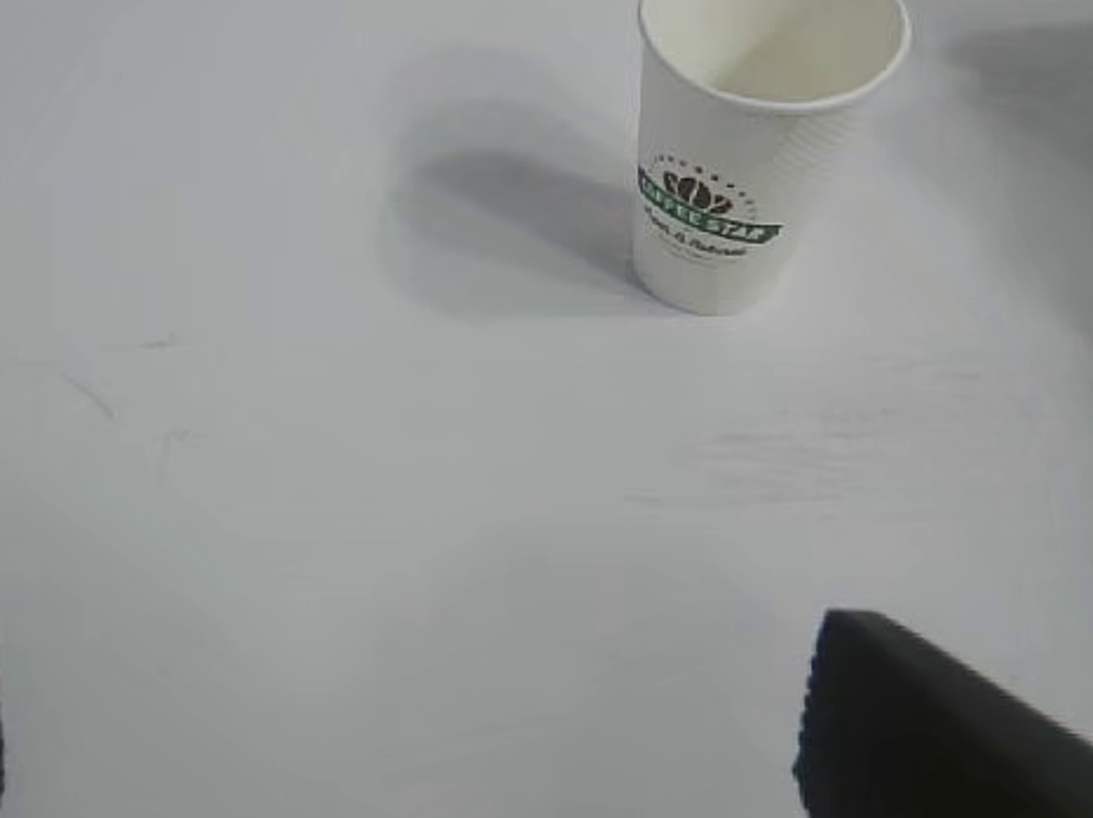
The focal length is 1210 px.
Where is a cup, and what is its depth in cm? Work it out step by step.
Position in the image: (768, 118)
Edges: (641, 64), (826, 170)
Apparent span = sqrt((826 - 641)^2 + (170 - 64)^2) = 213 px
True span: about 7.0 cm
Distance from the camera = focal length * true span / apparent span = 1210 * 7.0 / 213 = 39.8 cm
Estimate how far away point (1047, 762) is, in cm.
9.0
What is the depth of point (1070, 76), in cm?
55.6
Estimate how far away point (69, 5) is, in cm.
60.3
